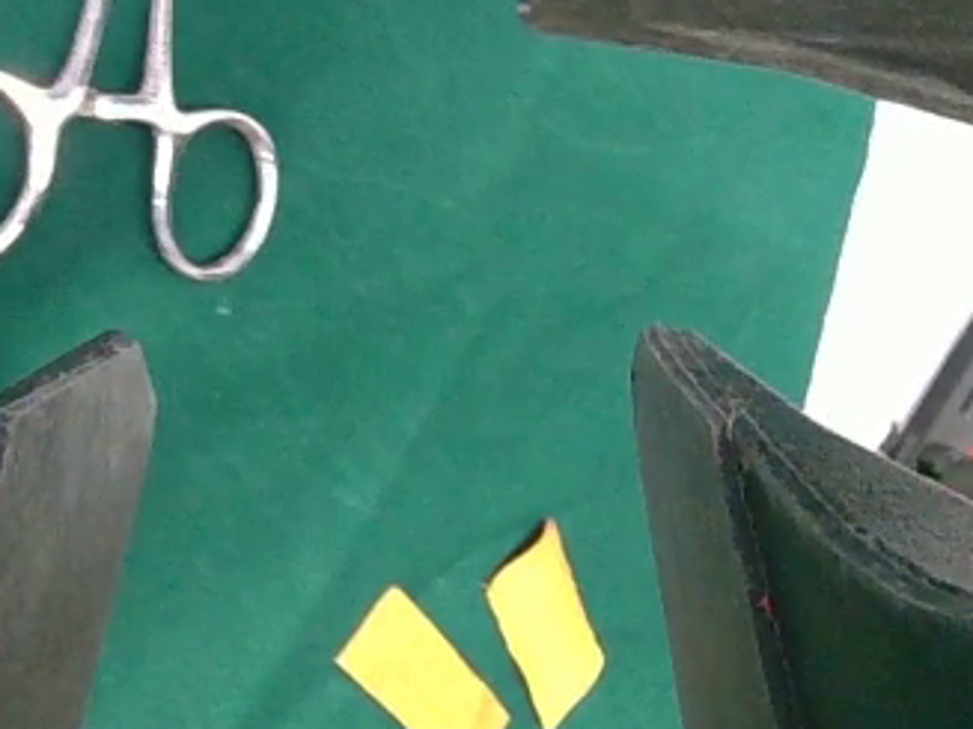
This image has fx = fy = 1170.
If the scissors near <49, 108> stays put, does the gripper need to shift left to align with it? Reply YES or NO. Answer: YES
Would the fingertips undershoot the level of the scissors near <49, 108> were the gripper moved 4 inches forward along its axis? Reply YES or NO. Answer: NO
